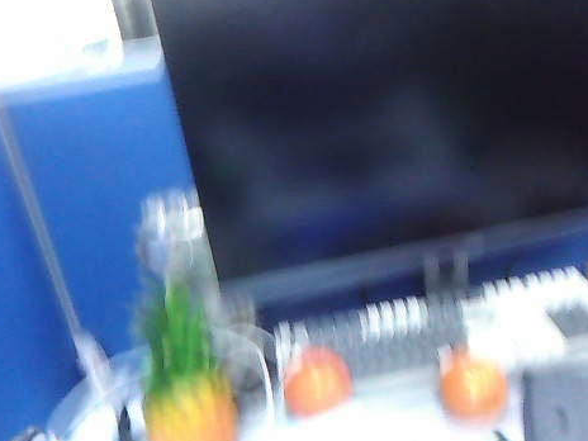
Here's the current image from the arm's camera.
What's the distance from my viewpoint to point (x=66, y=434)? (in centimetres)

70.5 centimeters

the depth at point (x=347, y=157)? (in centimetres)

62.6 centimeters

Q: distance between point (x=126, y=70) and point (x=66, y=434)? (in centimetres)

44.1 centimeters

